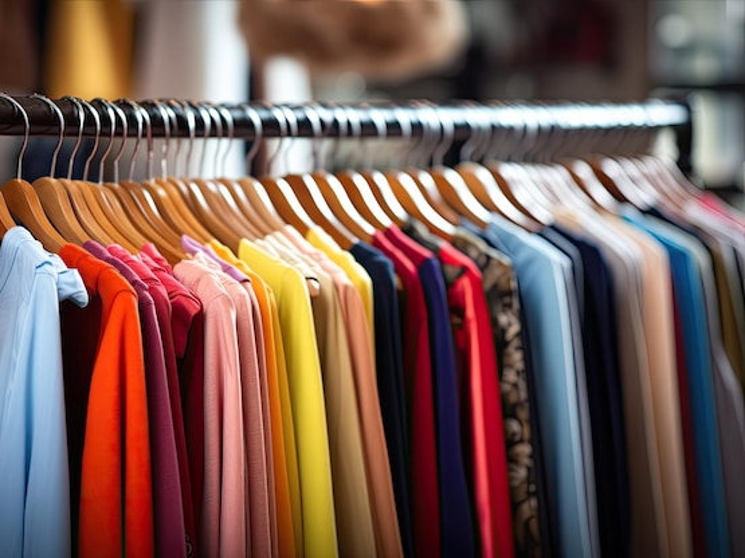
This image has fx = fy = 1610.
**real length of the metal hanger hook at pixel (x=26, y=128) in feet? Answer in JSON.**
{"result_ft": 0.3}

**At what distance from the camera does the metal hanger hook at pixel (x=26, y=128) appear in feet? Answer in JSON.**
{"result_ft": 5.5}

